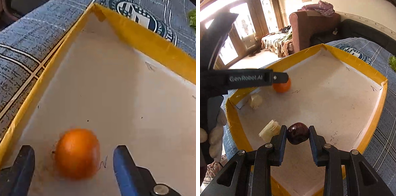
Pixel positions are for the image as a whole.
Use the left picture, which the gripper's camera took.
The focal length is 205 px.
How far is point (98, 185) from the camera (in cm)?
15.2
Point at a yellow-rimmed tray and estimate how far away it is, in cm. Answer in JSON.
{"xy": [158, 46], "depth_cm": 26.1}
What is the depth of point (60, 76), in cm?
19.8
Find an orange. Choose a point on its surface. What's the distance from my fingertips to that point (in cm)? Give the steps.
Where the fingertips would meet: at (74, 150), depth ≈ 13.1 cm
Orange: at (78, 153), depth ≈ 13.0 cm
Forward = object depth − fingertip depth = 13.0 − 13.1 = -0.1 cm
Right of the fingertips ≈ 0.3 cm
Down from the fingertips ≈ 0.2 cm
Distance = √(forward² + right² + down²) = √((-0.1)² + 0.3² + 0.2²) = 0.4 cm
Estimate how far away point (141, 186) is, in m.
0.08
